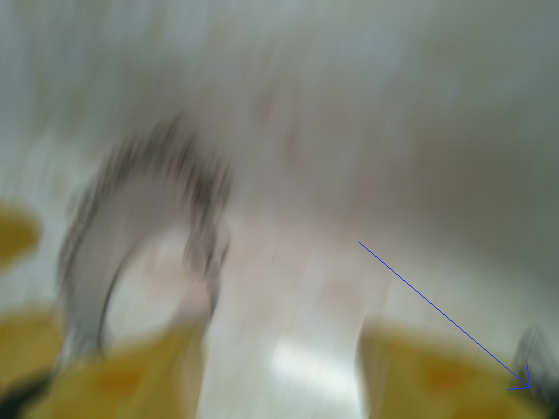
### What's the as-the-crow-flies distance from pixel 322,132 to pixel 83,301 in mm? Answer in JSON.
{"result_mm": 218}

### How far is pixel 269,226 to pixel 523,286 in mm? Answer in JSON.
{"result_mm": 102}

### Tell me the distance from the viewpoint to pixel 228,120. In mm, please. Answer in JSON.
{"result_mm": 178}

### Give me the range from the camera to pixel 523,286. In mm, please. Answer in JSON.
{"result_mm": 113}

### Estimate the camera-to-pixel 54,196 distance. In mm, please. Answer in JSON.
{"result_mm": 273}

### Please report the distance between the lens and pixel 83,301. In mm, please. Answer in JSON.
{"result_mm": 253}

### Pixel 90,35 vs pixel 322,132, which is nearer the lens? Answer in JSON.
{"result": "pixel 322,132"}

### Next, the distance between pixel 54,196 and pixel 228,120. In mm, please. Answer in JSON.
{"result_mm": 184}

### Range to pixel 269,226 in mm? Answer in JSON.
{"result_mm": 166}

